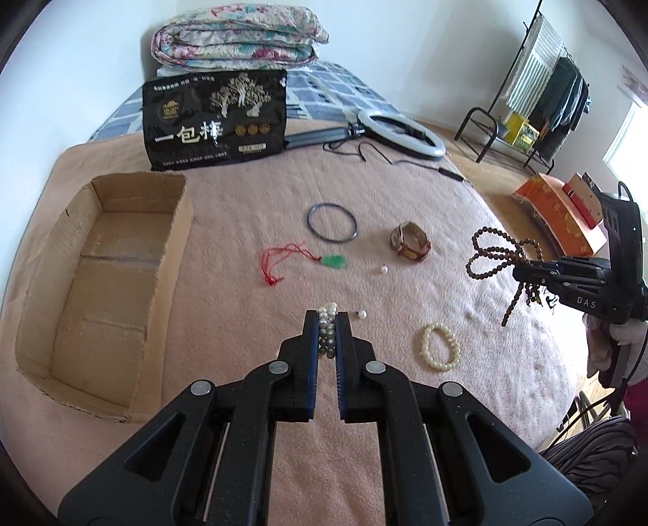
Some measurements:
What depth would a depth sensor at the camera report for the black packaged bag @ (214,121)? 32.2 centimetres
Guess how far the watch @ (410,241) is from the lens. 34.7 centimetres
How far does the camera sit from the point at (177,334)? 20.4 centimetres
Given the point at (236,59) and the point at (458,268), return the one farther from the camera. The point at (236,59)
How far away does the point at (465,67) sit from the point where this was shot? 133.7 centimetres
What's the length of the vector from the black packaged bag @ (214,121) to the watch @ (410,241)? 35.0 centimetres
In this image, which is closer: the point at (272,419) or the point at (456,108)? The point at (272,419)
